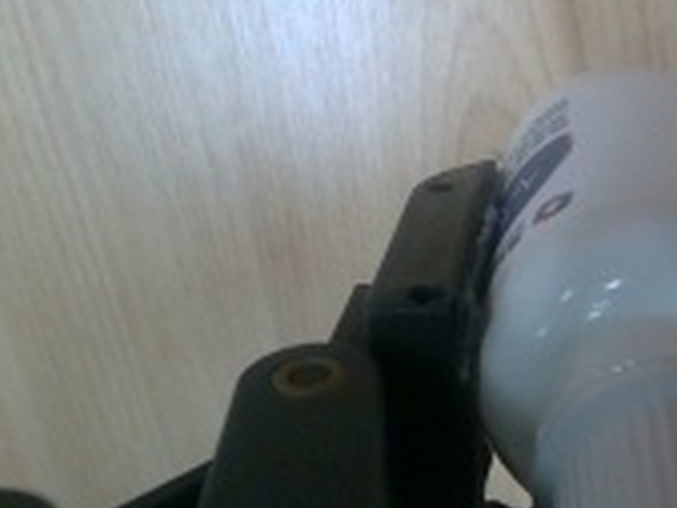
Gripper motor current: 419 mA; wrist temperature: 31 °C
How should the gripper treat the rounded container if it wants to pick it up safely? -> Close around its sides gently and evenly, so it isn't squashed or knocked over.
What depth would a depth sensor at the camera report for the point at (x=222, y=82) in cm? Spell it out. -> sixteen centimetres
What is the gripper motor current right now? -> The gripper motor current is 419 mA.
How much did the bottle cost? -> I can't tell from the photo.
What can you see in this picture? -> A white bottle with dark printing on it, a black gripper and a pale wood-grain surface.
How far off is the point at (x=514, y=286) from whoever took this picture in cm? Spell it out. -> eight centimetres
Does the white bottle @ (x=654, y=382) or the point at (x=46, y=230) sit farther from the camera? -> the point at (x=46, y=230)
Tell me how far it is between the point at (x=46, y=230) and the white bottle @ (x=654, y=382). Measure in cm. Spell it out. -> fourteen centimetres
